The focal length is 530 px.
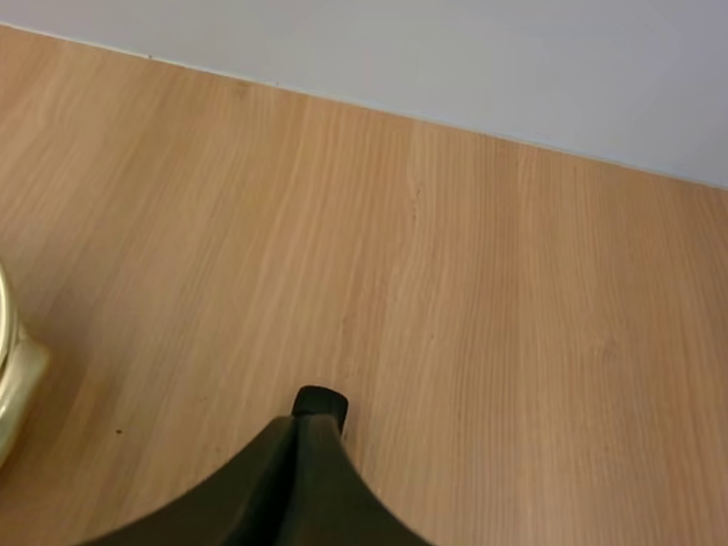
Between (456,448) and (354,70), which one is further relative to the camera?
(354,70)

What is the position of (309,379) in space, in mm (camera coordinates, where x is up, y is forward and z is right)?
(-58, 284, -29)

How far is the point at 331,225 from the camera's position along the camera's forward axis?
341mm

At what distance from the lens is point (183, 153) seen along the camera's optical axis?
35.5 cm

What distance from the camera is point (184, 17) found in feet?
1.20

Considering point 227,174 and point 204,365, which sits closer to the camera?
point 204,365

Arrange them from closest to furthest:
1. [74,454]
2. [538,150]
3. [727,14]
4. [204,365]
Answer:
[74,454], [204,365], [727,14], [538,150]

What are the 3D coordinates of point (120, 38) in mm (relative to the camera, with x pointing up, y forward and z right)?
(171, 387, -177)

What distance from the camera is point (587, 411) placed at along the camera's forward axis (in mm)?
297

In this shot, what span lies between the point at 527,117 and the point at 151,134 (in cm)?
26.6

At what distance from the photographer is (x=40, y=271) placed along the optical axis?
294mm

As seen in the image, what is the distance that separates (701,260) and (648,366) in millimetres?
107

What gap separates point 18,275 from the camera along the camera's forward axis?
0.953 ft

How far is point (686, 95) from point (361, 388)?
0.29 meters

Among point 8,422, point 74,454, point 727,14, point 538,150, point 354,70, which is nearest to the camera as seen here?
point 8,422

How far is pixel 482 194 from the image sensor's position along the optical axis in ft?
1.23

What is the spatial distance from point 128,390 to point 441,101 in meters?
0.28

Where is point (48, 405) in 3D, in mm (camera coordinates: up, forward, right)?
(-66, 257, -157)

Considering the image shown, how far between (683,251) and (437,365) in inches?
8.33

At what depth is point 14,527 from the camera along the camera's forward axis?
227 millimetres

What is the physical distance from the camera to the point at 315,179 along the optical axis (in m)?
0.36

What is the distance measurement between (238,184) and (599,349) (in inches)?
9.86
